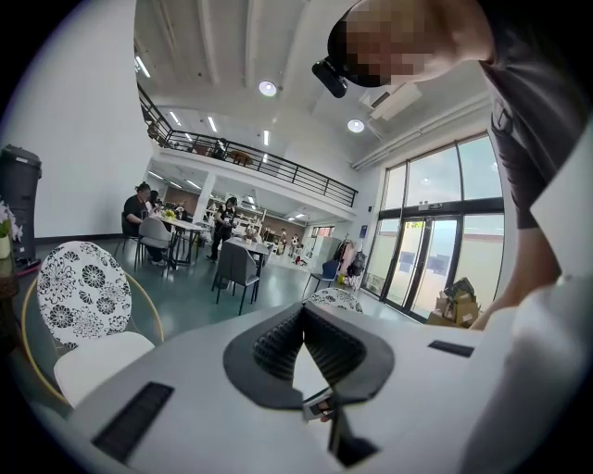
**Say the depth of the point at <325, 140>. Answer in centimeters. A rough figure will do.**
449

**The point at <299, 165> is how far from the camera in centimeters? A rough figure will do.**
450

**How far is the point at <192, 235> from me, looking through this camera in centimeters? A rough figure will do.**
219

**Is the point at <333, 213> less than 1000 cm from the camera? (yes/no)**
Yes.

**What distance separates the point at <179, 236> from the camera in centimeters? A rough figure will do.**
188

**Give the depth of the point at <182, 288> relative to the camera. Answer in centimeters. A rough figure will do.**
149

